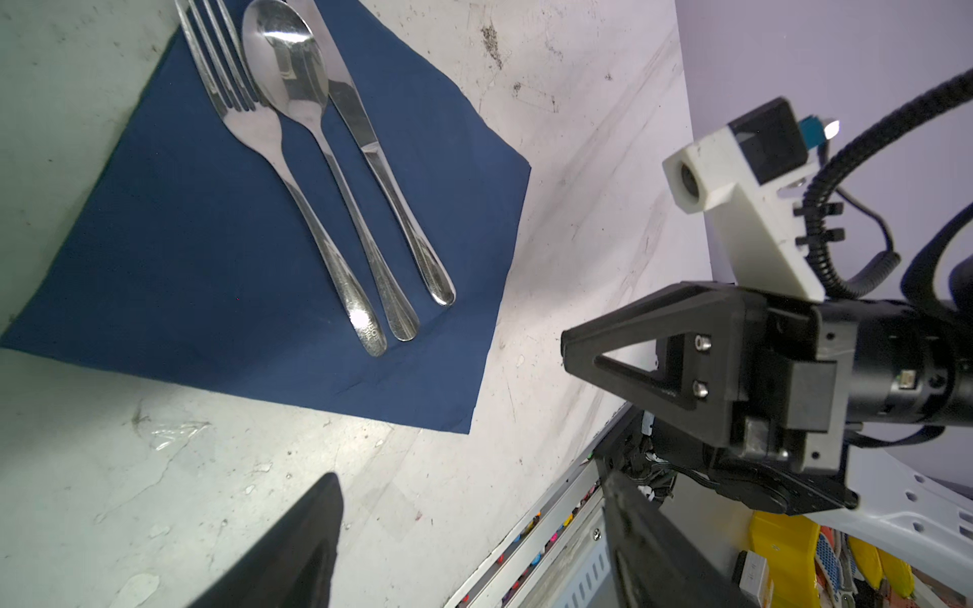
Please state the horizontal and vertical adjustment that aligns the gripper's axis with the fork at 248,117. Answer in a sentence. The sideways and vertical offset from the gripper's axis to the fork at 248,117 is 10.4 centimeters left and 8.7 centimeters up.
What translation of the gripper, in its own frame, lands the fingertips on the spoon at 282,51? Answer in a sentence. Relative to the jaws and in their own frame, the spoon at 282,51 is 8.9 centimeters left, 11.3 centimeters up and 13.2 centimeters forward.
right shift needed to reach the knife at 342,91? No
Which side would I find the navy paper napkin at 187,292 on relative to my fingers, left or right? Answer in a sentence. Relative to the gripper, the navy paper napkin at 187,292 is on the left.
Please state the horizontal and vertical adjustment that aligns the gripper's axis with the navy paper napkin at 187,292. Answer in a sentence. The in-plane displacement from the gripper axis to the navy paper napkin at 187,292 amounts to 12.1 centimeters left and 2.5 centimeters up.
